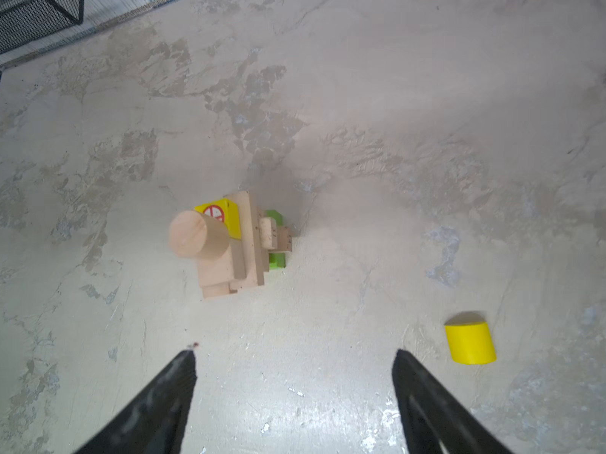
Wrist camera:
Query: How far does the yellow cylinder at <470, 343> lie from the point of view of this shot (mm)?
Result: 232 mm
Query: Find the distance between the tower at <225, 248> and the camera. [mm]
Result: 185 mm
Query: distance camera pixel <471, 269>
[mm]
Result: 255 mm
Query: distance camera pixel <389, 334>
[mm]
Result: 262 mm
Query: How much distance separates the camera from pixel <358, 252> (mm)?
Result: 283 mm
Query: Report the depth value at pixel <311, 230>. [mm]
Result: 300 mm
